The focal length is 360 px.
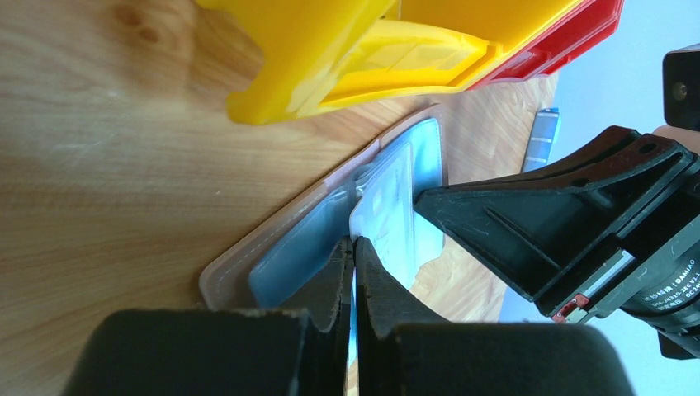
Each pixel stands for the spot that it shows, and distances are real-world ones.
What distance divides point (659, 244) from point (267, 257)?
173mm

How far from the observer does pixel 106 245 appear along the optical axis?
8.1 centimetres

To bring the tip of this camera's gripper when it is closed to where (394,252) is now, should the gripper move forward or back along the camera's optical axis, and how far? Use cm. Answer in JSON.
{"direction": "forward", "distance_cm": 3.9}

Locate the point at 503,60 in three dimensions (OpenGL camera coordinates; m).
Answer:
(0.059, 0.057, -0.143)

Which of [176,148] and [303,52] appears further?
[176,148]

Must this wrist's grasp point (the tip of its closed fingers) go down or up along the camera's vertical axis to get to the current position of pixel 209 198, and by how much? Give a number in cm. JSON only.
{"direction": "up", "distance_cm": 1.8}

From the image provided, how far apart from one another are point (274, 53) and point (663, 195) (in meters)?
0.187

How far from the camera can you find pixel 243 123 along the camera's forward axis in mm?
72

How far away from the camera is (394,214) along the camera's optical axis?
180 mm

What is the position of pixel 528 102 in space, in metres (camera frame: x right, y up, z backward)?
(0.222, 0.128, -0.458)

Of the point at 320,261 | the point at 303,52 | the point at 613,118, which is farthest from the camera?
the point at 613,118

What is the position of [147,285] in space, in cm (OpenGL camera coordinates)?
(-5.4, -2.2, -9.1)

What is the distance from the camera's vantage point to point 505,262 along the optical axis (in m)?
0.195

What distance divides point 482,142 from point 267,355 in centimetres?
32.1

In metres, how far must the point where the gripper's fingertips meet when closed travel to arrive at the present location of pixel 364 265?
0.041

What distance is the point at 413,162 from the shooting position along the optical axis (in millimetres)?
189

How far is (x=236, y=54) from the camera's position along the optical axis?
98mm

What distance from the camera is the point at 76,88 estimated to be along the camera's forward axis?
0.230 feet

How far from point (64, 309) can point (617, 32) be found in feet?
2.754

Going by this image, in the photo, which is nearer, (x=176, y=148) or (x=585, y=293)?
(x=176, y=148)

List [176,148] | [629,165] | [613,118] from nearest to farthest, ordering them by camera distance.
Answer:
1. [176,148]
2. [629,165]
3. [613,118]

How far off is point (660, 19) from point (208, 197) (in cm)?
81.8

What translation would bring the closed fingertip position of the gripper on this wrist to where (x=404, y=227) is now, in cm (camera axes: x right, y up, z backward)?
(2.8, 0.4, -4.3)

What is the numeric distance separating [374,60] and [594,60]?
748 mm

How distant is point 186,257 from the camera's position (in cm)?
9.9

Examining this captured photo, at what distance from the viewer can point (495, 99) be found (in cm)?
32.5
